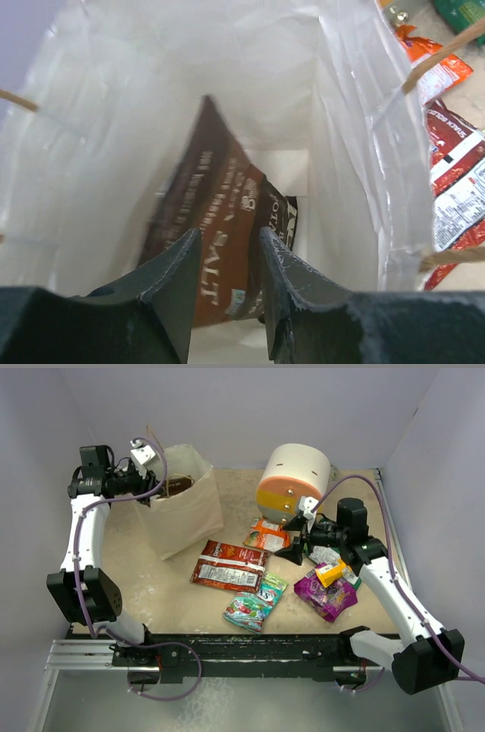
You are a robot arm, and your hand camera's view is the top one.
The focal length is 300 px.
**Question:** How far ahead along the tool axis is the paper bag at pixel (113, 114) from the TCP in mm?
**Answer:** 115

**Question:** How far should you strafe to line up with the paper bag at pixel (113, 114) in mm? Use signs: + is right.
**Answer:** -95

